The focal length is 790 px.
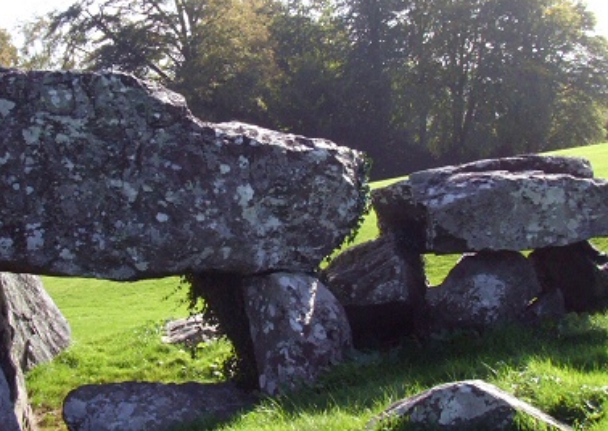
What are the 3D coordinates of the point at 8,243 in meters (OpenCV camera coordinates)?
(-2.90, 0.28, 7.49)

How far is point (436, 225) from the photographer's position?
8.99m

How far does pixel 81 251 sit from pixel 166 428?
1934mm

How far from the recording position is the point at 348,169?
9309mm

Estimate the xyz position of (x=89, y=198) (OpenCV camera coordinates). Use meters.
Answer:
(-2.17, -0.17, 7.76)

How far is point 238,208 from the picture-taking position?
8423mm

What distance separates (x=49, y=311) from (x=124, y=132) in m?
4.75

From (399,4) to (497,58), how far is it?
24.1 feet

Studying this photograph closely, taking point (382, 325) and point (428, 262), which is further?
point (428, 262)

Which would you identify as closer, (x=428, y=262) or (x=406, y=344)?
(x=406, y=344)

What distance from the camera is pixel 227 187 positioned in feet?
27.4

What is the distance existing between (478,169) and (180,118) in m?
3.83

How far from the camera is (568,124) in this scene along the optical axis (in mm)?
50299

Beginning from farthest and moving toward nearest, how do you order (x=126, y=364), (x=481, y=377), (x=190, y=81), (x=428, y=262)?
1. (x=190, y=81)
2. (x=428, y=262)
3. (x=126, y=364)
4. (x=481, y=377)

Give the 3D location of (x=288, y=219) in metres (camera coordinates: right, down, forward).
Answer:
(-0.18, 0.04, 8.78)

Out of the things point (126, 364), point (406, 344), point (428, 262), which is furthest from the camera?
point (428, 262)

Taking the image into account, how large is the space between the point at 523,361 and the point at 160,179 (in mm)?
3900

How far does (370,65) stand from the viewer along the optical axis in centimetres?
5074

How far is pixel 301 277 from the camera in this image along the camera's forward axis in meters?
8.84

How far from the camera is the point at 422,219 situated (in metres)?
9.29

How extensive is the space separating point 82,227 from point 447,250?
160 inches

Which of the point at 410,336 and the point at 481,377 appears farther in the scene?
the point at 410,336

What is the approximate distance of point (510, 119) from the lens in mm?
48705
